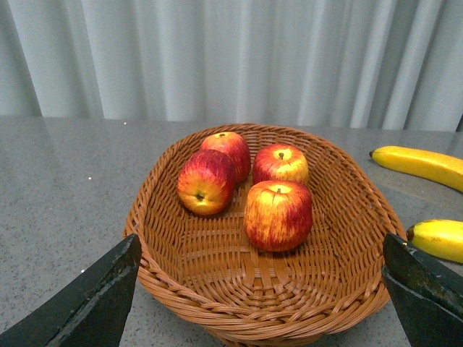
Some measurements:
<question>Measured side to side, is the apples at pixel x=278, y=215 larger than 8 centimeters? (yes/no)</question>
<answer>no</answer>
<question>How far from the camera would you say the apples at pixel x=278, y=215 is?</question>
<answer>~256 millimeters</answer>
